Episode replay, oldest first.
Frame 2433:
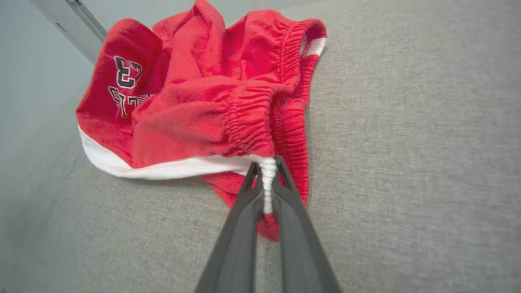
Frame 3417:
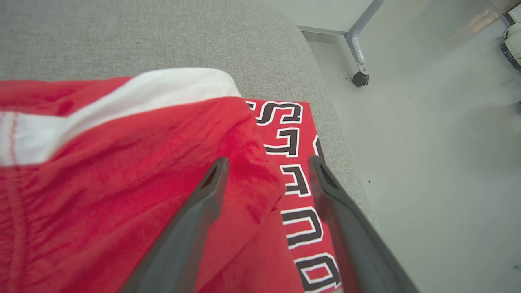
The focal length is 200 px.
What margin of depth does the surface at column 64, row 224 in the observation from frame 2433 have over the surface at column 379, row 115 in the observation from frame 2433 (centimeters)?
5.2
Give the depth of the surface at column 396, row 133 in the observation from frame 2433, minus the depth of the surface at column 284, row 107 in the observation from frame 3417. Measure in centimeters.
-5.9
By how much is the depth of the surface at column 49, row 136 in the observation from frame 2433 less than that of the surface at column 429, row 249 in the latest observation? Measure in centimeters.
34.2
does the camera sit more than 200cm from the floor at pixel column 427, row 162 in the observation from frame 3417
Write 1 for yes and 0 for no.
0
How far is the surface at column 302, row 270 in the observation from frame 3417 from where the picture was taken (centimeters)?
13.4
